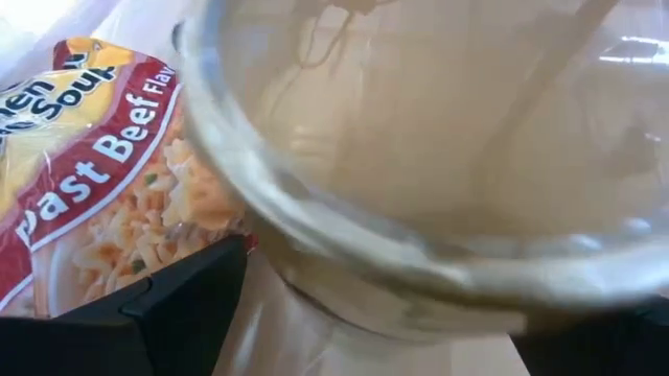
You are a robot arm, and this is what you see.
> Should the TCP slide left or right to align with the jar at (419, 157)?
Right, that's it.
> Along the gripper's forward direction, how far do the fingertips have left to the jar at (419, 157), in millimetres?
It's 66 millimetres.
